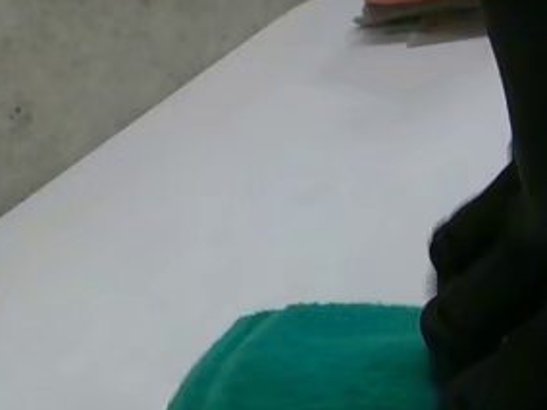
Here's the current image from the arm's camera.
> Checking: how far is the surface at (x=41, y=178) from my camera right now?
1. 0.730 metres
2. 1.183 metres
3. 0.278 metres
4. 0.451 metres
1.
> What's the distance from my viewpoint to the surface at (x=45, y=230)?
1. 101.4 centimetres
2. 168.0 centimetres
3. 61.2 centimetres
3.
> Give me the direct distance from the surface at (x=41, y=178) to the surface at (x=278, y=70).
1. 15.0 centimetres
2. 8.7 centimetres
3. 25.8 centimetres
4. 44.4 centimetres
3.
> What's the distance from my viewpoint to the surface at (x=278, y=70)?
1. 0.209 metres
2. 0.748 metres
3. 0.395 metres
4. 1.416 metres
2.
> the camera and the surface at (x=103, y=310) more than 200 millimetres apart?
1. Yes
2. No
1.
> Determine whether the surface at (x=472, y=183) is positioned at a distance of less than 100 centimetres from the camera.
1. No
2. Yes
2.
